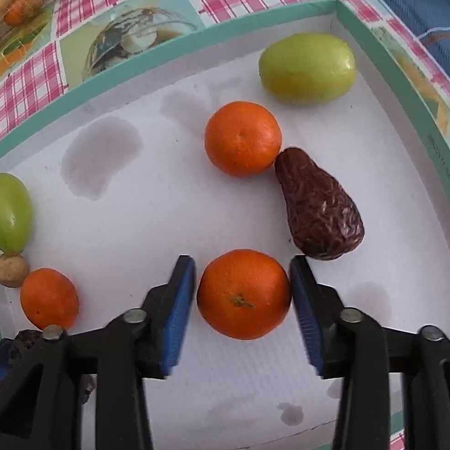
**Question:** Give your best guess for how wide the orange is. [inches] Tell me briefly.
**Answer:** Best guess: 1.5 inches.

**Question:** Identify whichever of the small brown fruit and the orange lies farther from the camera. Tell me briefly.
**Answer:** Farther: the small brown fruit

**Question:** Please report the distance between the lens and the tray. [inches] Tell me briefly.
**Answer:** Its depth is about 4.6 inches.

